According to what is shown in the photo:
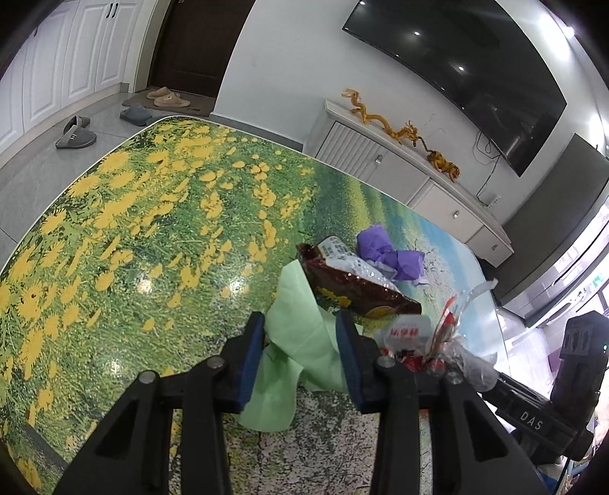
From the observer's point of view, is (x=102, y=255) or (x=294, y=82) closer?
(x=102, y=255)

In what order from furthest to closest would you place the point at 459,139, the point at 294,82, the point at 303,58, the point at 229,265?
1. the point at 459,139
2. the point at 294,82
3. the point at 303,58
4. the point at 229,265

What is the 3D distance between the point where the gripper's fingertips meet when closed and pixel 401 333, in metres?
0.075

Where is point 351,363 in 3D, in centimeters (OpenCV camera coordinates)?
(2.0, 4.1, 8.3)

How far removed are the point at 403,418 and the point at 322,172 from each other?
0.949 ft

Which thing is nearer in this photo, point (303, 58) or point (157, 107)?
point (303, 58)

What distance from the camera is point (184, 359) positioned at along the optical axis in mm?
106

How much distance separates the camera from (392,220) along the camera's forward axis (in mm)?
291

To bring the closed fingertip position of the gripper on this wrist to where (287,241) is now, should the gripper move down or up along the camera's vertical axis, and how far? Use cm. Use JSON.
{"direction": "up", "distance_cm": 4.7}

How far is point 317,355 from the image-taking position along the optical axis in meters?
0.106

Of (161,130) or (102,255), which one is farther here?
(161,130)

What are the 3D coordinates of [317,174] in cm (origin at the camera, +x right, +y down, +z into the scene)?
(2.1, -10.4, 28.3)

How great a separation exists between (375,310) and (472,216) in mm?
1501

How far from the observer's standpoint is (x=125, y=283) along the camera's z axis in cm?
11.3

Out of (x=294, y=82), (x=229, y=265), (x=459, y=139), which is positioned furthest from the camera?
(x=459, y=139)

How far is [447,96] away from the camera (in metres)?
0.880

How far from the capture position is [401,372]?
0.225ft

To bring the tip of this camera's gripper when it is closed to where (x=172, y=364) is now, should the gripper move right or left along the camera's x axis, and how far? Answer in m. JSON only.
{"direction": "left", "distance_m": 0.068}

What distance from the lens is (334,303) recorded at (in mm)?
166

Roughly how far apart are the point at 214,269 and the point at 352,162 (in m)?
1.058

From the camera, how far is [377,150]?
3.224 ft

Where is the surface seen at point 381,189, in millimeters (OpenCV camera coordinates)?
(427, -356, 1151)

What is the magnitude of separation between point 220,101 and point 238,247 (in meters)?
1.382

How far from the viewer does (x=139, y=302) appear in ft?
0.367

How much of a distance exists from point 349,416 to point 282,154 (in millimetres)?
289

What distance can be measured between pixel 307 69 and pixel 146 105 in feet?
3.699

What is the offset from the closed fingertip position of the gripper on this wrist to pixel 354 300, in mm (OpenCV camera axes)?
(37, -4, 27)
